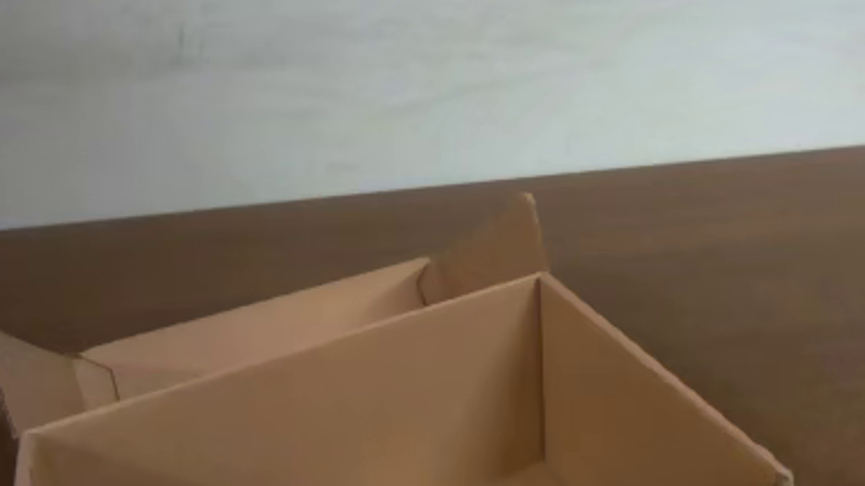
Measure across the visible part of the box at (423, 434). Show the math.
Real size: about 22.2 cm
Opposite edges: (22, 437), (742, 433)
Apparent size = sqrt((742 - 22)^2 + (437 - 433)^2) = 720 px
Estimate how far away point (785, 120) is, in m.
0.65
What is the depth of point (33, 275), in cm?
53.0
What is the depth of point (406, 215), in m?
0.58
